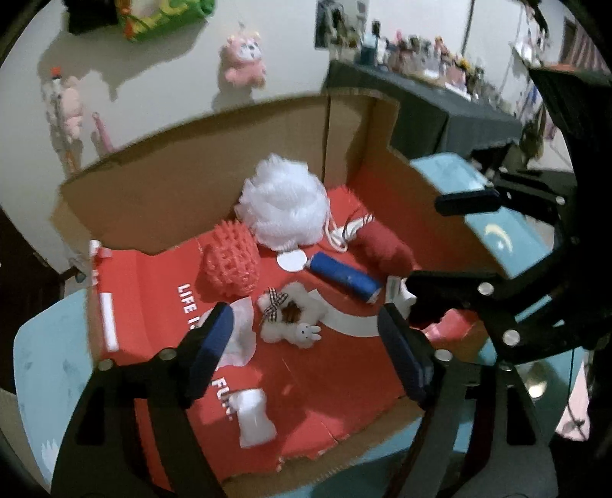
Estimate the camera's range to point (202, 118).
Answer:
Approx. 7 in
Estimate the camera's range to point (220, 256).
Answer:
Approx. 7 in
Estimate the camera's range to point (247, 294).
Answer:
Approx. 8 in
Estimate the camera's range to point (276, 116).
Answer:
Approx. 8 in
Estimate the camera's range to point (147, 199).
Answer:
Approx. 7 in
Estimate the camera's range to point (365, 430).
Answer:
Approx. 5 in
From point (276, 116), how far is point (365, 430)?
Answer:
Approx. 11 in
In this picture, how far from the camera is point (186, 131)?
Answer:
Approx. 7 in
